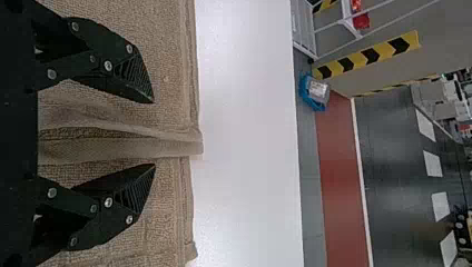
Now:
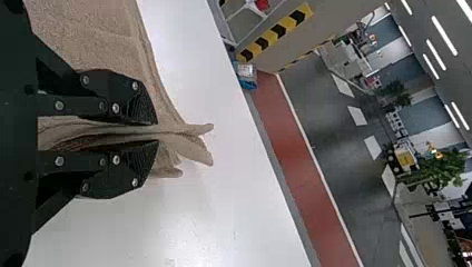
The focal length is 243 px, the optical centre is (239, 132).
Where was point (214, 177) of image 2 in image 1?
out of view
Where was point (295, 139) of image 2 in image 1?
[349, 175]
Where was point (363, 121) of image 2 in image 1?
[438, 172]
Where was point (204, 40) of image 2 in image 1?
[268, 100]
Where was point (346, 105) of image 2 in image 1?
[423, 149]
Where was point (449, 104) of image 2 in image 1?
out of view
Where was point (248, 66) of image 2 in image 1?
[323, 85]
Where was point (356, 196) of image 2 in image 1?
[401, 258]
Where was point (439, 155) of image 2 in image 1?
out of view
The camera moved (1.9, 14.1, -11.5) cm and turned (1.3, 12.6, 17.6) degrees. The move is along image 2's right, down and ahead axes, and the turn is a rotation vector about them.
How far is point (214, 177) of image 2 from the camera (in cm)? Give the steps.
Match in image 1: out of view, so can't triangulate
Depth by eye ≈ 33.7 cm
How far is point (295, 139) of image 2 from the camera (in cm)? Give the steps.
Match in image 1: (349, 175)
Lens distortion: small
Corrected for the turn = (349, 175) rotated by (-1.3, -12.6, -17.6) degrees = (298, 152)
Shift in y = 152 - 139 = 13 px
Pixels from centre = 152 - 132 = 20 px
Depth = (focal length × move down - pixels from centre × move ahead) / shift = (243 × 14.1 - 20 × (-11.5)) / 13 = (3426.3 - (-230)) / 13 = 3656.3 / 13 = 281.3 cm
